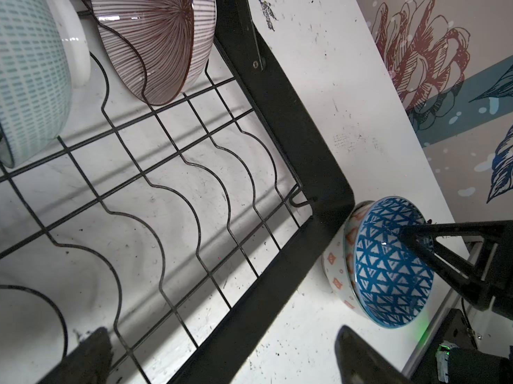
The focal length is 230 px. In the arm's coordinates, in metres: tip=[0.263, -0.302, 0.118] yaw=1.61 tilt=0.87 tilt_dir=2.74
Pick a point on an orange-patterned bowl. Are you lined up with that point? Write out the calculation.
Orange-patterned bowl: pixel (336, 267)
Going straight down, the gripper lands at: (160, 310)
Gap right in the picture ≈ 0.157 m
Gap up in the picture ≈ 0.032 m
Picture right, in the arm's axes = (cos(yaw), sin(yaw)) = (cos(1.61), sin(1.61)) = (-0.039, 0.999)
Picture up, in the arm's axes = (-sin(yaw), cos(yaw)) = (-0.999, -0.039)
Move = gap right × picture right + gap up × picture up = 0.157 × (-0.039, 0.999) + 0.032 × (-0.999, -0.039) = (-0.038, 0.156) m
New position = tip + move = (0.263, -0.302) + (-0.038, 0.156) = (0.225, -0.146) m
Length of the move = √((-0.038)² + 0.156²) = 0.161 m
Lined up (within 0.02 m)? 0.161 ≥ 0.02, so no
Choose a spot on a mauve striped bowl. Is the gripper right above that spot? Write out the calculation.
Mauve striped bowl: pixel (157, 47)
Going straight down, the gripper lands at: (160, 310)
Gap right in the picture ≈ -0.024 m
Gap up in the picture ≈ 0.201 m
Picture right, in the arm's axes = (cos(yaw), sin(yaw)) = (cos(1.61), sin(1.61)) = (-0.039, 0.999)
Picture up, in the arm's axes = (-sin(yaw), cos(yaw)) = (-0.999, -0.039)
Move = gap right × picture right + gap up × picture up = -0.024 × (-0.039, 0.999) + 0.201 × (-0.999, -0.039) = (-0.200, -0.032) m
New position = tip + move = (0.263, -0.302) + (-0.200, -0.032) = (0.063, -0.334) m
Length of the move = √((-0.200)² + (-0.032)²) = 0.203 m
Lined up (within 0.02 m)? 0.203 ≥ 0.02, so no
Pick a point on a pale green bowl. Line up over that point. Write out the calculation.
Pale green bowl: pixel (15, 71)
Going straight down, the gripper lands at: (160, 310)
Gap right in the picture ≈ -0.087 m
Gap up in the picture ≈ 0.098 m
Picture right, in the arm's axes = (cos(yaw), sin(yaw)) = (cos(1.61), sin(1.61)) = (-0.039, 0.999)
Picture up, in the arm's axes = (-sin(yaw), cos(yaw)) = (-0.999, -0.039)
Move = gap right × picture right + gap up × picture up = -0.087 × (-0.039, 0.999) + 0.098 × (-0.999, -0.039) = (-0.095, -0.091) m
New position = tip + move = (0.263, -0.302) + (-0.095, -0.091) = (0.168, -0.393) m
Length of the move = √((-0.095)² + (-0.091)²) = 0.132 m
Lined up to begin with (within 0.02 m)? 0.132 ≥ 0.02, so no
